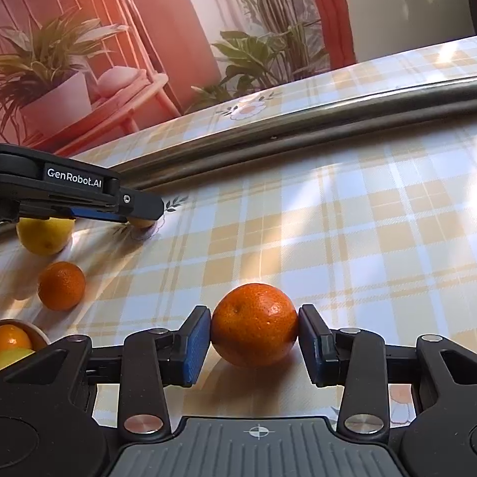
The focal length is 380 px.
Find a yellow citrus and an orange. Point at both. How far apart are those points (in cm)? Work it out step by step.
Yellow citrus: at (43, 235), depth ≈ 27.7 cm
Orange: at (255, 324), depth ≈ 12.6 cm
Gap in the image plane ≈ 17.7 cm
Depth gap = 27.7 − 12.6 = 15.1 cm
Distance = √(gap in the image plane² + depth gap²) = √(17.7² + 15.1²) = 23.3 cm
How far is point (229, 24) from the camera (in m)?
0.720
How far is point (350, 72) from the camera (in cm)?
36.7
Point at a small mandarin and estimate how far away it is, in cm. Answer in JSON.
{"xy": [62, 286], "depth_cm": 23.2}
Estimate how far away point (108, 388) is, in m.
0.171
